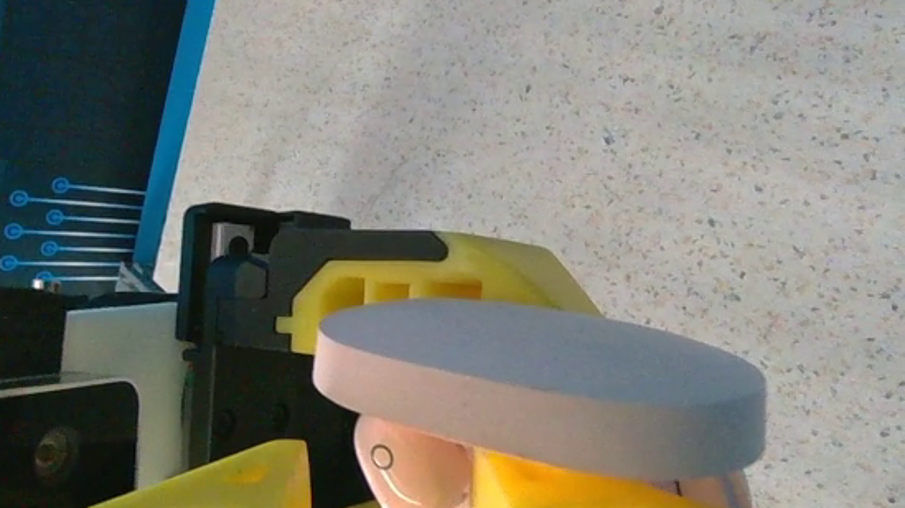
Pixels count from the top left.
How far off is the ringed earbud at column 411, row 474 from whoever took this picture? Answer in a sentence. The ringed earbud at column 411, row 474 has a depth from the camera of 3.9 in.
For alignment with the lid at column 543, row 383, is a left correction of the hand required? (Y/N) N
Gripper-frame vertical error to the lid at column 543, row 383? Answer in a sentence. In the gripper frame, the lid at column 543, row 383's up/down displacement from the approach line is 1.1 in up.
